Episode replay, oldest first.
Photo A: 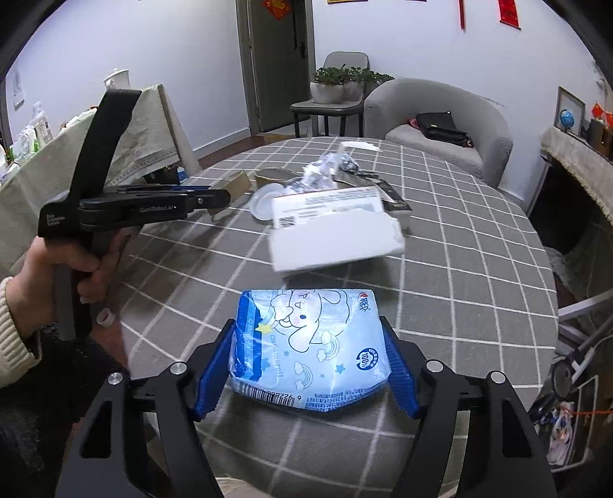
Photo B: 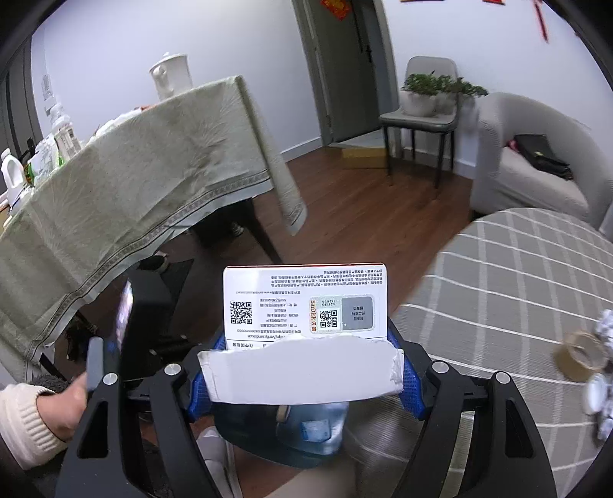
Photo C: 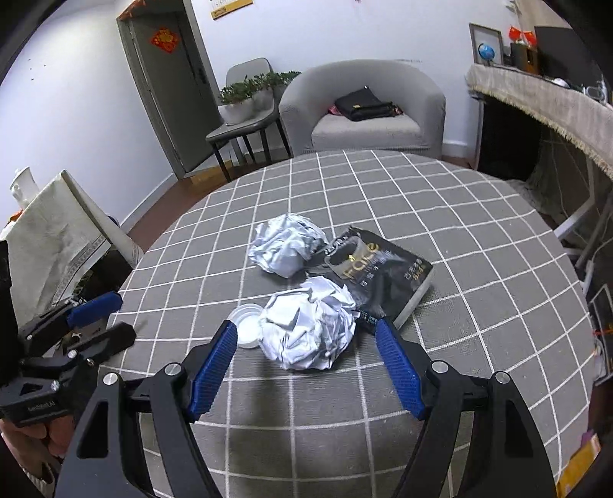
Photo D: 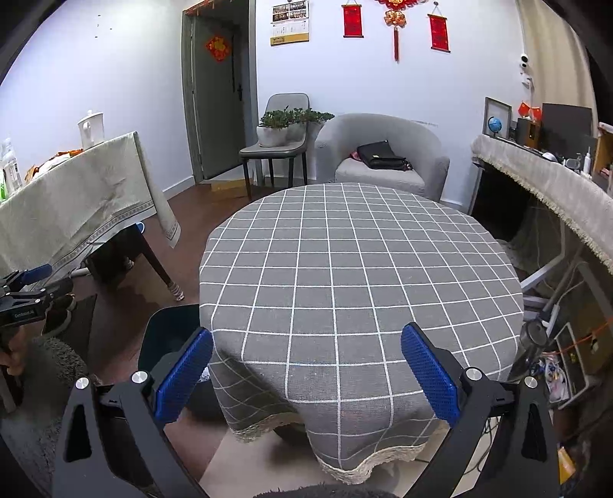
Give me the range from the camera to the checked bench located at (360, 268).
28.2 centimetres
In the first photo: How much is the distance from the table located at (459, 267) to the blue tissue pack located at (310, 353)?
14.8 centimetres
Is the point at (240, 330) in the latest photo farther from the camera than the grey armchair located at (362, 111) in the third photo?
no
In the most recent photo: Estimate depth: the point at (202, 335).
9.7 centimetres
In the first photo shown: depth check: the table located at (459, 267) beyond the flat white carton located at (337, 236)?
yes
